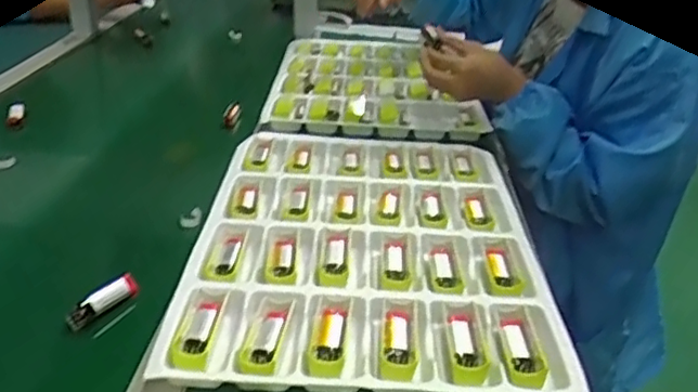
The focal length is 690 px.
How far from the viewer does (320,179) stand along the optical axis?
743 mm

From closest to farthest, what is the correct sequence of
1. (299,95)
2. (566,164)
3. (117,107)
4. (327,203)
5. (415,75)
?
(327,203)
(566,164)
(299,95)
(415,75)
(117,107)

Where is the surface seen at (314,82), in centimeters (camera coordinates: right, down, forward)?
(-5.1, -17.0, 102.6)

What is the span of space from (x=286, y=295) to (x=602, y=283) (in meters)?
0.651

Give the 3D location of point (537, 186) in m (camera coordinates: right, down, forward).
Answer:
(0.258, -0.013, 0.942)

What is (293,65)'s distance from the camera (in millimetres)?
1092

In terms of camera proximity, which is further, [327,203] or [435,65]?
[435,65]

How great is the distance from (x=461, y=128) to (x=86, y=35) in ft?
2.431

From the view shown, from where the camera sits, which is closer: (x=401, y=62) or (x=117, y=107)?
(x=401, y=62)

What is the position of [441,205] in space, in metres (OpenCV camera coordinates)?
(0.097, 0.010, 0.714)

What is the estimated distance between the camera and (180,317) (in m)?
0.528

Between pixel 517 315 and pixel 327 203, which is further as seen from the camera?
pixel 327 203

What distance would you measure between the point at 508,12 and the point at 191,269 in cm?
64.2

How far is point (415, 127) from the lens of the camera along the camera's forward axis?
907mm

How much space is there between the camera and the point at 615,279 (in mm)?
1031

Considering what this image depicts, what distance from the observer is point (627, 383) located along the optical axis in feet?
4.082

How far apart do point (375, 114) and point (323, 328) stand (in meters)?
0.477

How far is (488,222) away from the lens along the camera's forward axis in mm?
681

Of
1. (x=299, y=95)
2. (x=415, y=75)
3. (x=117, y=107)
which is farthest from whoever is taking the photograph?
(x=117, y=107)

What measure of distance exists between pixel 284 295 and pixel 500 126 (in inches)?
19.71

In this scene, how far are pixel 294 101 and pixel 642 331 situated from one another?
0.685 meters

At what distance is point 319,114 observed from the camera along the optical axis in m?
0.924

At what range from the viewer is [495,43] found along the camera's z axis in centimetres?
103.1
